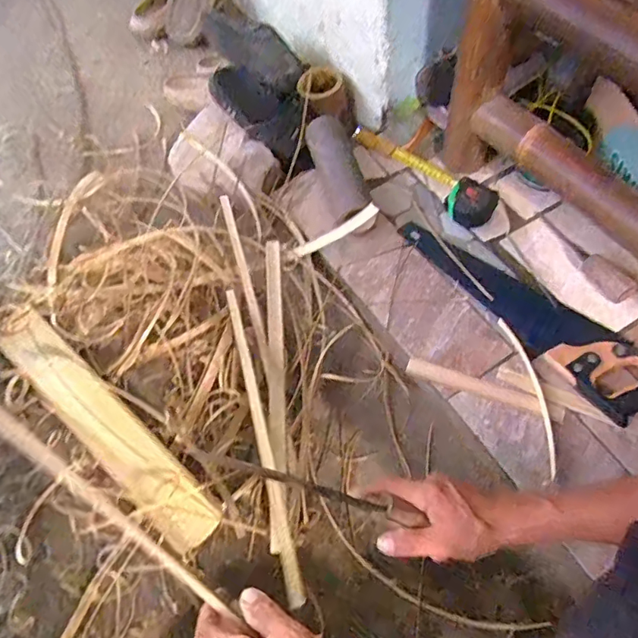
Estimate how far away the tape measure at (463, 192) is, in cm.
90.2
